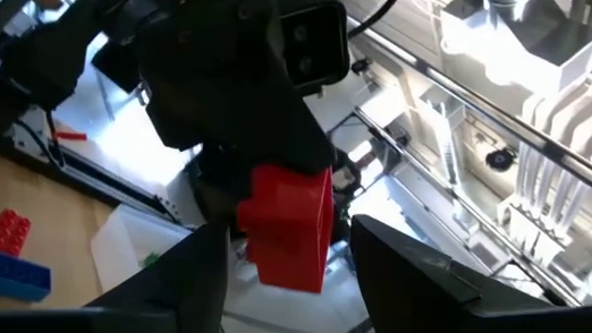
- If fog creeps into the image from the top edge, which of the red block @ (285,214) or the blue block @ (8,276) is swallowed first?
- The red block.
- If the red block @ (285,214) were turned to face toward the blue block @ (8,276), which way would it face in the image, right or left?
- Left.
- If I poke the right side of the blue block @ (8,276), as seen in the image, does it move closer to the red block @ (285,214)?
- No.
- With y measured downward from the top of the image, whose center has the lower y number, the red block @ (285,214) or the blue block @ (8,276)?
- The red block.
